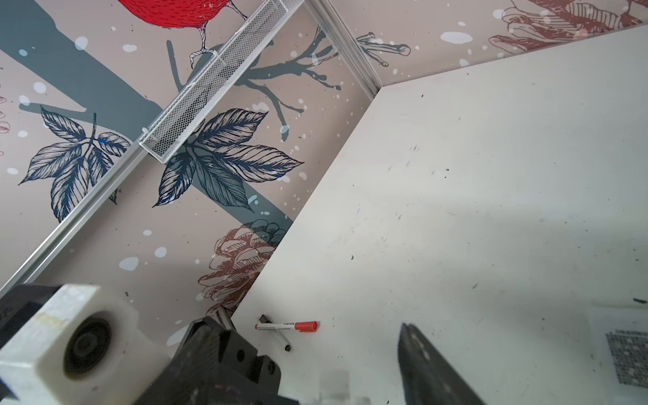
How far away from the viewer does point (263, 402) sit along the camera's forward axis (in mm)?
127

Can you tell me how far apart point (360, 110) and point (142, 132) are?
1.945ft

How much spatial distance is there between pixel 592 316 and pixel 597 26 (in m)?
0.45

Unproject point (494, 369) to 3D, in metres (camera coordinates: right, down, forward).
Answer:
(0.170, 0.156, 0.296)

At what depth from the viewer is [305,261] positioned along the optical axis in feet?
1.89

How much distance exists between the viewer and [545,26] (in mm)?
484

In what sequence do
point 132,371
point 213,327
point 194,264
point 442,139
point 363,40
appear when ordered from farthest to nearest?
point 363,40 > point 194,264 > point 442,139 > point 213,327 > point 132,371

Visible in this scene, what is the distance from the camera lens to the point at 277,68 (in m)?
0.67

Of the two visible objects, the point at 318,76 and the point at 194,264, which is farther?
the point at 318,76

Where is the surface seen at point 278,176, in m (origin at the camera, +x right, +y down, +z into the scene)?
(-0.124, -0.067, 0.722)

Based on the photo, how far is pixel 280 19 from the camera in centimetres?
58.9

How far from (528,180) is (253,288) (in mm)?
554

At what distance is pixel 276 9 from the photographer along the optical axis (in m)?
0.59

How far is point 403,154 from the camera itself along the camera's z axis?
1.840 ft

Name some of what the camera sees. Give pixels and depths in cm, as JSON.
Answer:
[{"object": "remote control", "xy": [630, 322], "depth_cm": 25.4}]

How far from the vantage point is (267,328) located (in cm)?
51.6

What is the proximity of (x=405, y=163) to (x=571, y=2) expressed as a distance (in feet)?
1.13
